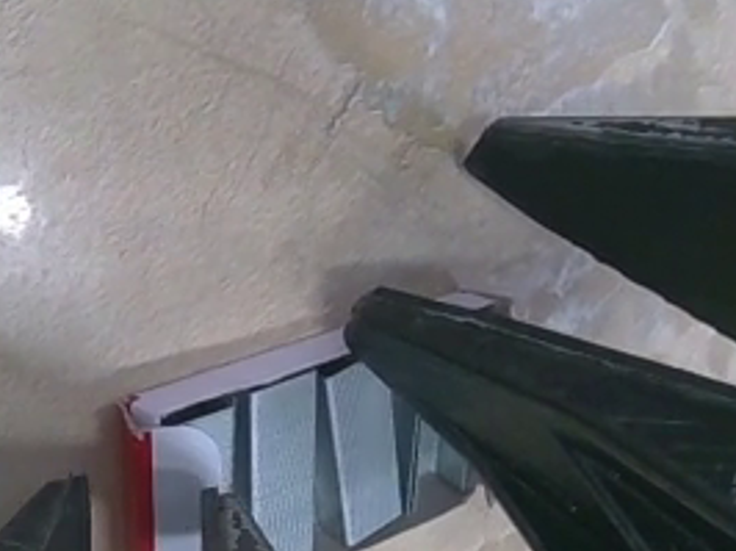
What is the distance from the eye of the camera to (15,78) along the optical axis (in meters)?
0.124

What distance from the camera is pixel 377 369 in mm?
166

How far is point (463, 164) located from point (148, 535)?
0.257 feet

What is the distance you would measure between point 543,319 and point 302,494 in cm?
6.6

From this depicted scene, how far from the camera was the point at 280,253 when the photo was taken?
161 millimetres

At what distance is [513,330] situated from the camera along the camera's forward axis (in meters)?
0.144

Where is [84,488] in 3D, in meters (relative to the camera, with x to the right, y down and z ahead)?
(-0.040, 0.030, 0.146)

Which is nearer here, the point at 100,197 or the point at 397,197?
the point at 100,197

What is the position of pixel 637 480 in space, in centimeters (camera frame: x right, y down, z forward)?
(3.2, 2.5, 13.3)

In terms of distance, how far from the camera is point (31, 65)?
0.408ft

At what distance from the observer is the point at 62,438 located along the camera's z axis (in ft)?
0.474

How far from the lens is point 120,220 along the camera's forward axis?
14.0 centimetres

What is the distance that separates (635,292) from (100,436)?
0.405ft

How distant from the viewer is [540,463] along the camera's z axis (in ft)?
0.490

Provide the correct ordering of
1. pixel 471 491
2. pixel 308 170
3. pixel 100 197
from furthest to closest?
pixel 471 491
pixel 308 170
pixel 100 197

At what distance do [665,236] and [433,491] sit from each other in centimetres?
6.1

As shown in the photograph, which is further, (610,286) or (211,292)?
(610,286)

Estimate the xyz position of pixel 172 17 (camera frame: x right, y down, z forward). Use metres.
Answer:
(-0.025, -0.032, 0.136)

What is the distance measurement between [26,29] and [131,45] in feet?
0.048

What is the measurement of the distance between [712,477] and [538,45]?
0.290ft

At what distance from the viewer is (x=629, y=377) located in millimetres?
132

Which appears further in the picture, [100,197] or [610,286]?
[610,286]

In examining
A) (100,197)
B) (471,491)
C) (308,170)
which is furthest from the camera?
(471,491)
